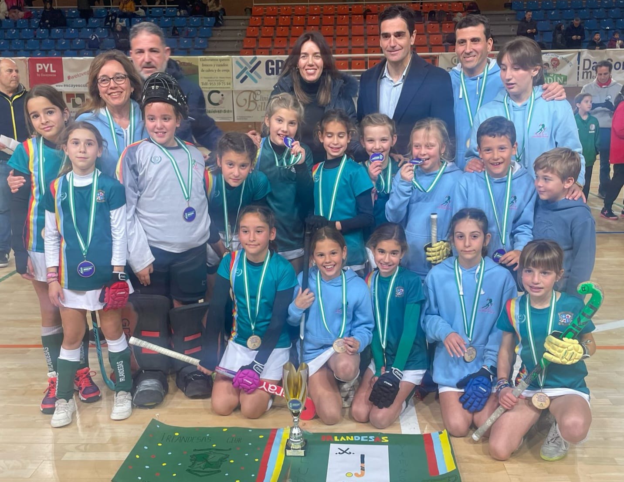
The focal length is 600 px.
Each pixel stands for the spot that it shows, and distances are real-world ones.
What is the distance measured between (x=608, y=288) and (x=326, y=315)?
2.79 metres

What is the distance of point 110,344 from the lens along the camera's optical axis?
9.32ft

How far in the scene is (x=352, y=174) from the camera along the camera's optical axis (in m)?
2.94

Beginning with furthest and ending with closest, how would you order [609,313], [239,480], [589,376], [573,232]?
1. [609,313]
2. [589,376]
3. [573,232]
4. [239,480]

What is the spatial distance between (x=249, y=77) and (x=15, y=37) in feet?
24.4

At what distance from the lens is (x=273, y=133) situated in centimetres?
289

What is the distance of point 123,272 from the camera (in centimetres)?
273

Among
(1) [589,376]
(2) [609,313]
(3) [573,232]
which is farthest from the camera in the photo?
(2) [609,313]

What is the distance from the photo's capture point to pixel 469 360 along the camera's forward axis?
8.89 feet

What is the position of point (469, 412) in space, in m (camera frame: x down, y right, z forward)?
(0.76, 0.70, 2.66)

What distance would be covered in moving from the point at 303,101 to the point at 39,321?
243cm

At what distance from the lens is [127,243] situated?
276 centimetres

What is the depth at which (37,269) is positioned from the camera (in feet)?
9.41

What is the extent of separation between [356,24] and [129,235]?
8.62 m

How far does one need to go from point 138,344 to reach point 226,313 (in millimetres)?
441

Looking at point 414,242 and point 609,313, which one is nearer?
point 414,242

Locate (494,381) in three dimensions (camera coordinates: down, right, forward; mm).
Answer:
(633, 824, 2719)

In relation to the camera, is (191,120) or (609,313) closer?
(191,120)

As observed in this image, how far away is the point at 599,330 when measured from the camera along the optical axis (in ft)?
12.4

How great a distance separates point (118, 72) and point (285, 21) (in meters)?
9.61

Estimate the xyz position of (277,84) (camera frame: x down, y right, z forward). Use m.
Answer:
(-0.81, -0.18, 3.13)

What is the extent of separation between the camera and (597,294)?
7.66ft
